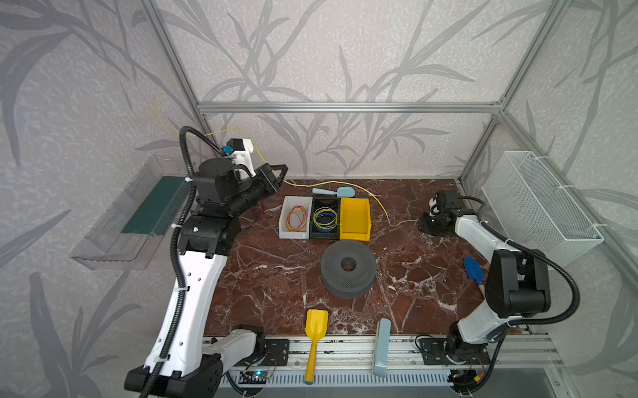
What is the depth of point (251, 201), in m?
0.512
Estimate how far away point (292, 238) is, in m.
1.019
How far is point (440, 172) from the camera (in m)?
1.271
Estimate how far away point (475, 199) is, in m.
0.804
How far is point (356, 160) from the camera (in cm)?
120.5
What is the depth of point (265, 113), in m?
1.010
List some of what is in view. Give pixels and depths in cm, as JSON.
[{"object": "grey perforated cable spool", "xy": [363, 275], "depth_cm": 84.7}, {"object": "aluminium frame rail", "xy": [488, 108], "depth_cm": 96.7}, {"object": "orange and red cable coil", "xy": [296, 220], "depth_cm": 101.3}, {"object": "white storage bin", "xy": [295, 218], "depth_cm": 103.9}, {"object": "black storage bin", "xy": [331, 202], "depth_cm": 108.1}]
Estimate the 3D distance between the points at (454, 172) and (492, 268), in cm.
86.0
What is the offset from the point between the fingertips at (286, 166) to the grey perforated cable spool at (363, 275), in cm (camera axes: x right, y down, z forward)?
22.1, 34.7, 22.6
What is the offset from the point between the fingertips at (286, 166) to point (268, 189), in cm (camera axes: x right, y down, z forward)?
-2.3, 6.0, -8.1
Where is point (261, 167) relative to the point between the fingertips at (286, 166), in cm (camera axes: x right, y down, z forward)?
-3.2, 1.4, -10.2
